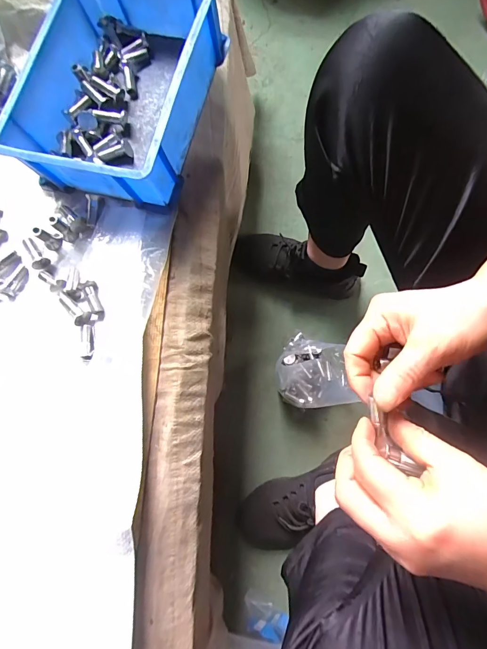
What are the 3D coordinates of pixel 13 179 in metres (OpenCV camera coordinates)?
(-0.260, -0.166, 0.413)

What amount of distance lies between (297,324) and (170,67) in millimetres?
444

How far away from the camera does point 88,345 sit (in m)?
0.363

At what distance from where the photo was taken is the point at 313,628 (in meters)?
0.310

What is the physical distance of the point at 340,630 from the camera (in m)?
0.287

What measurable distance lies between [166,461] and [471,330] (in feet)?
0.960

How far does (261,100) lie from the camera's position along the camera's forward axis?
75.2cm

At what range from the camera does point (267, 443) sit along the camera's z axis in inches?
25.67

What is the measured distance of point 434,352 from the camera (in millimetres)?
213

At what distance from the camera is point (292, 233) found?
0.693m

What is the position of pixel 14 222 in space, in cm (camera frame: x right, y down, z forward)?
(-25.7, -11.6, 41.2)

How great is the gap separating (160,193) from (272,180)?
1.352 ft

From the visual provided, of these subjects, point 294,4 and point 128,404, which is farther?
point 294,4

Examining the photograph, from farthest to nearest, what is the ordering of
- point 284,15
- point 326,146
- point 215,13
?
point 284,15 > point 215,13 > point 326,146

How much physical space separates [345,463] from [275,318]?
18.33 inches

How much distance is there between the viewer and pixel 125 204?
398mm

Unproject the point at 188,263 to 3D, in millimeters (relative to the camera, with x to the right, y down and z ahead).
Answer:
(-60, -69, 398)

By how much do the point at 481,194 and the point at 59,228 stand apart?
0.431 m

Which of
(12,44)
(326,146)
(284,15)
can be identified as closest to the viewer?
(326,146)

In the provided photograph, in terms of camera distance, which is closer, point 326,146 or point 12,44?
point 326,146

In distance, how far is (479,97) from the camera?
0.276 metres

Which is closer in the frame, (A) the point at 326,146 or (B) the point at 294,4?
(A) the point at 326,146
